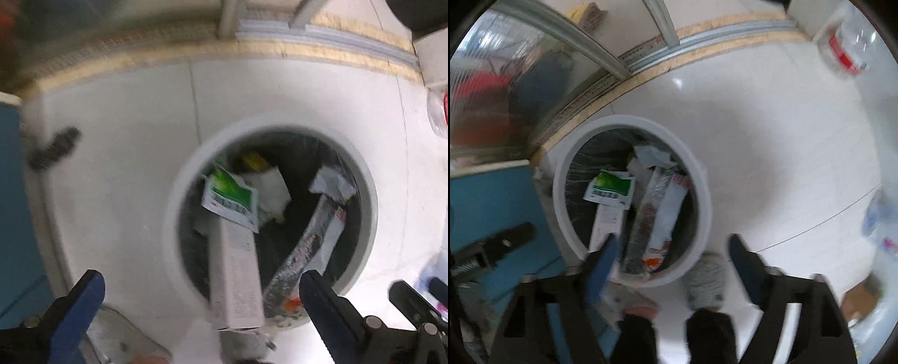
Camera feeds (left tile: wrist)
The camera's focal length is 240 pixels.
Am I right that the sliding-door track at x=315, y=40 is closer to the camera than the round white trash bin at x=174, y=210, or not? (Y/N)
N
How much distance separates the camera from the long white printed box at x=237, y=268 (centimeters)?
Roughly 25.6 cm.
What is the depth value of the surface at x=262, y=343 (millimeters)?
Around 466 mm.
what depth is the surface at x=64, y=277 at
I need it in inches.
Maybe 17.0 in.
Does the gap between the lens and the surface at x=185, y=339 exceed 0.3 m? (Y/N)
Y
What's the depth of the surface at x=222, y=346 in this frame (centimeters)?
It's about 53.3 cm away.
